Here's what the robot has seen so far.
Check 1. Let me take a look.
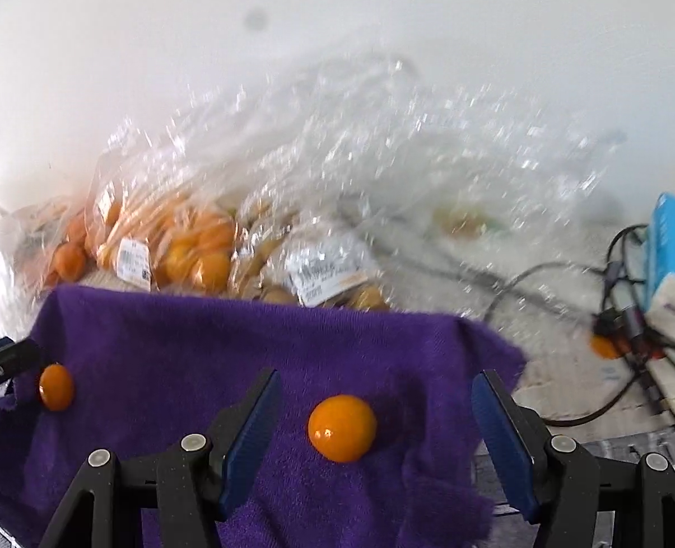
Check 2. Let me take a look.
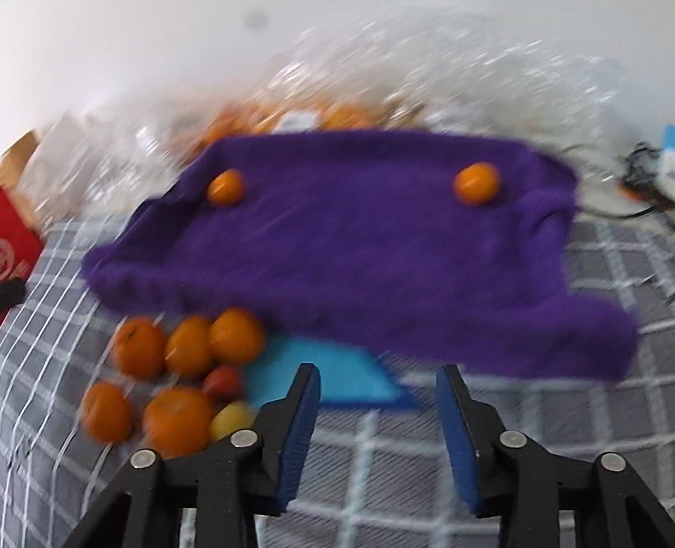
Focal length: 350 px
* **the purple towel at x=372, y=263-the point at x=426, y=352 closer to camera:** the point at x=426, y=352
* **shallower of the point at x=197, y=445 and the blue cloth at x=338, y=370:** the point at x=197, y=445
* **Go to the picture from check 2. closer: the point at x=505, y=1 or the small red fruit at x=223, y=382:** the small red fruit at x=223, y=382
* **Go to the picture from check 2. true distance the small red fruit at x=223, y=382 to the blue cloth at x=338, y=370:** 6 centimeters
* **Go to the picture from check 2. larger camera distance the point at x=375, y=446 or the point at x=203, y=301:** the point at x=203, y=301
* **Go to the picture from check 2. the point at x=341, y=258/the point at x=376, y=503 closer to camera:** the point at x=376, y=503
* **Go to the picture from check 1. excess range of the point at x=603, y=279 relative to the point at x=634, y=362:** 5 centimeters
